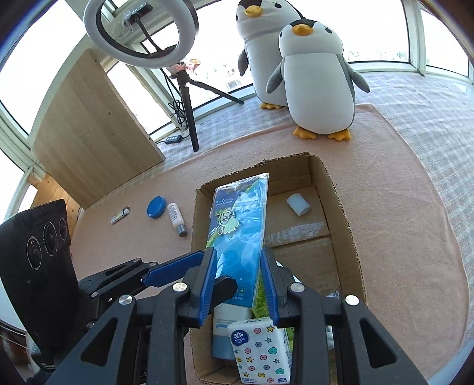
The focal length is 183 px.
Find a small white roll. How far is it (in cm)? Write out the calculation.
Position in the image: (298, 204)
Opposite edges: (291, 195), (305, 213)
Size in the image = sqrt((305 - 291)^2 + (213 - 195)^2) = 23 px
Physical size ≈ 3.0 cm
Distance from the camera = focal length * physical size / size in the image = 183 * 3.0 / 23 = 23.9 cm
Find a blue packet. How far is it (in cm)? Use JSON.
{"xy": [237, 231], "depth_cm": 13.7}
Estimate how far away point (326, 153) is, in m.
0.27
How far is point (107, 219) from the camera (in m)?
0.47
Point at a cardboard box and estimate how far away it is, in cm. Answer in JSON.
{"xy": [343, 224], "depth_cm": 15.8}
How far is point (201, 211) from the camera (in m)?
0.25
